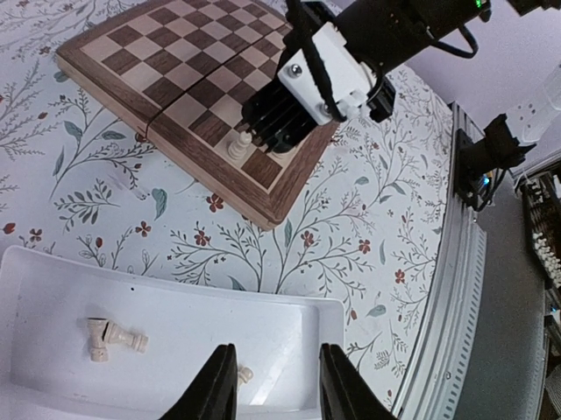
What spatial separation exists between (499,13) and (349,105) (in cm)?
61.9

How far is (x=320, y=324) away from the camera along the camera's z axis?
25.8 centimetres

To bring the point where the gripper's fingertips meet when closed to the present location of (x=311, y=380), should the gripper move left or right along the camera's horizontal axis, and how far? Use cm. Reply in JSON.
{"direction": "right", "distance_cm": 3.0}

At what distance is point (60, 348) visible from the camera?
16.1cm

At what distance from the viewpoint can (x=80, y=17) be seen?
263mm

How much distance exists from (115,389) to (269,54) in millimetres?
375

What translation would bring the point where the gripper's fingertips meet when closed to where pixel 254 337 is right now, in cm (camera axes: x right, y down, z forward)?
(-2.0, 5.7, 13.7)

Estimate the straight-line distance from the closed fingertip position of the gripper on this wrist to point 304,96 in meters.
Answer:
0.117

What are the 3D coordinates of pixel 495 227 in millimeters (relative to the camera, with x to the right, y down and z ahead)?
(441, 43, 495)

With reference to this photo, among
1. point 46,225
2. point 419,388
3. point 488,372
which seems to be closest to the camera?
point 46,225

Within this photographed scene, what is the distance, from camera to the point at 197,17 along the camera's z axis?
0.307m

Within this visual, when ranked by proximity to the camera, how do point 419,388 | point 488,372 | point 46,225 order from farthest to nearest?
point 488,372 > point 419,388 > point 46,225

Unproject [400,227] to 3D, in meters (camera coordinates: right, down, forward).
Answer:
(0.155, 0.027, 0.357)

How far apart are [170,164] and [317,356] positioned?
220mm

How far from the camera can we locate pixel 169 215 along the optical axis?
0.785 feet

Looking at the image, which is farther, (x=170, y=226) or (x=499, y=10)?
(x=499, y=10)

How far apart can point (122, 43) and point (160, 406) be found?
33.4cm

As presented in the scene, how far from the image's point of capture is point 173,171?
25.5cm

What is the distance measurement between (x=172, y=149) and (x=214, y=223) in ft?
0.243

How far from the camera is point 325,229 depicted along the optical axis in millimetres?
304

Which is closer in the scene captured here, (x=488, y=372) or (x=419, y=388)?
(x=419, y=388)

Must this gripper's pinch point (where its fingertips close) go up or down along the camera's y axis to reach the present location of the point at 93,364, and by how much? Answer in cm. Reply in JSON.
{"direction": "down", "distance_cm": 6.4}

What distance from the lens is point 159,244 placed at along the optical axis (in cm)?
22.7

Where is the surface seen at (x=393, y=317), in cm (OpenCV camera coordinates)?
(12.8, 12.4, 30.2)

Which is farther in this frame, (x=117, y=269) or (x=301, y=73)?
(x=117, y=269)

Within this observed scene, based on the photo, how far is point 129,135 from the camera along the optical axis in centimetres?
24.7

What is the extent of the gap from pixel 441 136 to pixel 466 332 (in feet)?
1.176
